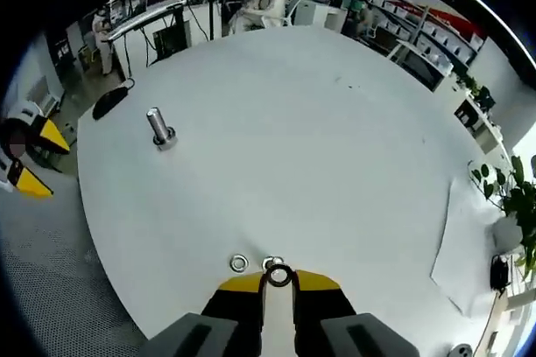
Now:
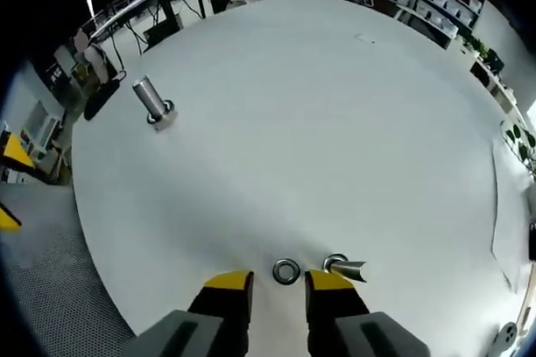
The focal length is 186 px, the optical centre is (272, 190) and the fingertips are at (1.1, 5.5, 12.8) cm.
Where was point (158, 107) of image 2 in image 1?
[163, 133]
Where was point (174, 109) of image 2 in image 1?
[175, 136]
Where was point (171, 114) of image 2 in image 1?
[172, 139]
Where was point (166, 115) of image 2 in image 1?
[169, 139]
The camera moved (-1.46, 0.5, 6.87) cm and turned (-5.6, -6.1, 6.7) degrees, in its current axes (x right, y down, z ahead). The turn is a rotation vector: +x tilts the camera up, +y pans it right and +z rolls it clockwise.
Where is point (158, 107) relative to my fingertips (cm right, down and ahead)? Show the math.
Same point in image 1: (163, 133)
Lens distortion: too large to triangulate
Depth by eye ≈ 15.6 cm
Right of the camera ≈ -12.2 cm
Down from the camera ≈ -9.0 cm
Offset = (right, down, depth) − fingertips = (-12.2, -9.0, 15.6) − (1.1, 5.5, 12.8) = (-13.3, -14.5, 2.8) cm
Between the fingers? no
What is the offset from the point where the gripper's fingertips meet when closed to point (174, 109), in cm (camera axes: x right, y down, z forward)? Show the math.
Same point in image 1: (175, 136)
Lens distortion: too large to triangulate
Depth by eye ≈ 17.6 cm
Right of the camera ≈ -11.1 cm
Down from the camera ≈ -9.3 cm
Offset = (right, down, depth) − fingertips = (-11.1, -9.3, 17.6) − (1.1, 5.5, 12.8) = (-12.2, -14.8, 4.8) cm
Between the fingers? no
